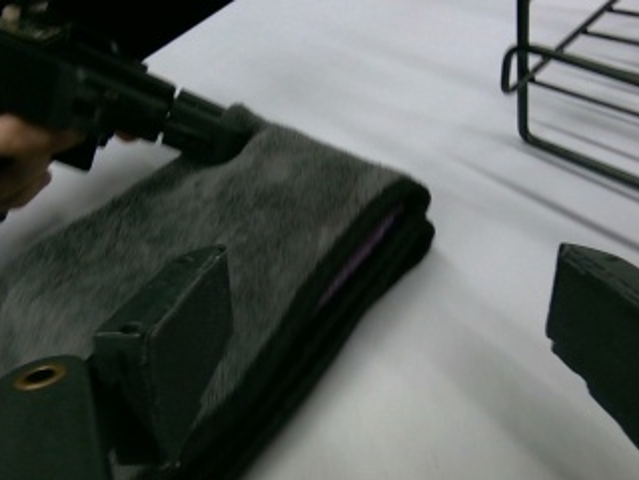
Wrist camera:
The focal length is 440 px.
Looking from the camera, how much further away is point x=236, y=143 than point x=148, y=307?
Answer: 14.7 cm
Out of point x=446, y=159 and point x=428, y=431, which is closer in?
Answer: Point x=428, y=431
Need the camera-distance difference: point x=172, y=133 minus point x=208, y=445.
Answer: 7.6 cm
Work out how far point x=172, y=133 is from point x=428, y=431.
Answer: 17.4 cm
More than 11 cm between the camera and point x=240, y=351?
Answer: Yes
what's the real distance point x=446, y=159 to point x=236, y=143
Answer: 10.4 cm
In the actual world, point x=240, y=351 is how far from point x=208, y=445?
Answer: 3.1 cm
